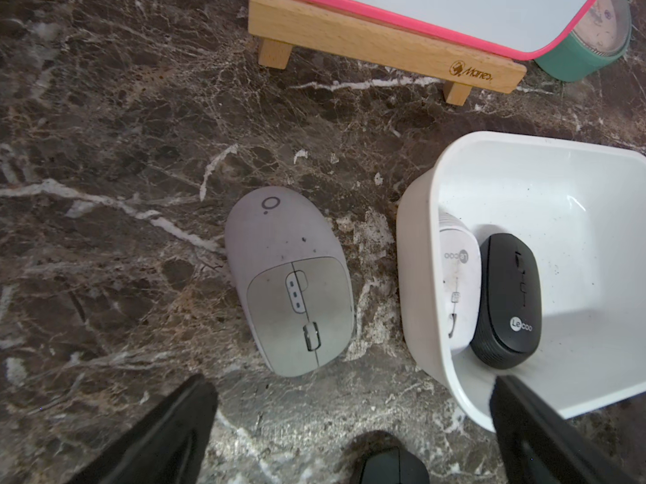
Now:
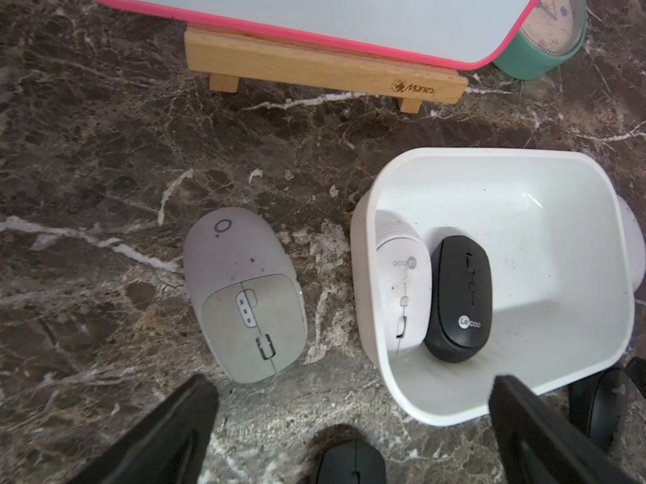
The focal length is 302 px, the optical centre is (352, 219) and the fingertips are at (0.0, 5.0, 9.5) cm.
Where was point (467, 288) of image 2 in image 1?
[518, 288]
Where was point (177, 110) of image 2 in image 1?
[224, 83]
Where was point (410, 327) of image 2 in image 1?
[459, 326]
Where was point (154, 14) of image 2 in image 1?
out of view
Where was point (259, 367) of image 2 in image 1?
[303, 359]
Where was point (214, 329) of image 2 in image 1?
[259, 313]
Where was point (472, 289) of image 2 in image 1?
[523, 290]
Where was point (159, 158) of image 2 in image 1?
[204, 131]
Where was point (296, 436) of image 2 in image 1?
[333, 441]
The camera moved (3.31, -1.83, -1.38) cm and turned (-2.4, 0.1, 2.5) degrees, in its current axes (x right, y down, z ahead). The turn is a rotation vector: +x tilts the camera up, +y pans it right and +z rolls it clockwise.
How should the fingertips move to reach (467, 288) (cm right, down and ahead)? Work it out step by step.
Same point in image 1: (518, 288)
Lens distortion: small
With the camera's turn undone = (518, 288) rotated by (2.4, -0.1, -2.5) degrees = (519, 268)
Parallax in x = 519 - 467 = 52 px
Pixels from centre = 519 - 352 = 167 px
Depth = (focal length * move right - pixels from centre * move ahead) / parallax = (302 * 3.31 - 167 * (-1.38)) / 52 = (999.62 - (-230.46)) / 52 = 1230.08 / 52 = 23.7 cm
Right of the camera: about 9.0 cm
Down from the camera: about 5.1 cm
Offset = (right, down, depth) - fingertips = (9.0, 5.1, 23.7) - (0.0, 5.0, 9.5) = (9.0, 0.1, 14.2) cm
Is that point where the fingertips would close? no
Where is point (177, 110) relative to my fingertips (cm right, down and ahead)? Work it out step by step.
Same point in image 1: (224, 83)
Lens distortion: small
With the camera's turn undone = (224, 83) rotated by (2.4, -0.1, -2.5) degrees = (215, 73)
Parallax in x = 215 - 177 = 38 px
Pixels from centre = 215 - 352 = -137 px
Depth = (focal length * move right - pixels from centre * move ahead) / parallax = (302 * 3.31 - (-137) * (-1.38)) / 38 = (999.62 - 189.06) / 38 = 810.56 / 38 = 21.3 cm
Right of the camera: about -12.4 cm
Down from the camera: about -7.2 cm
Offset = (right, down, depth) - fingertips = (-12.4, -7.2, 21.3) - (0.0, 5.0, 9.5) = (-12.4, -12.2, 11.8) cm
Is that point where the fingertips would close? no
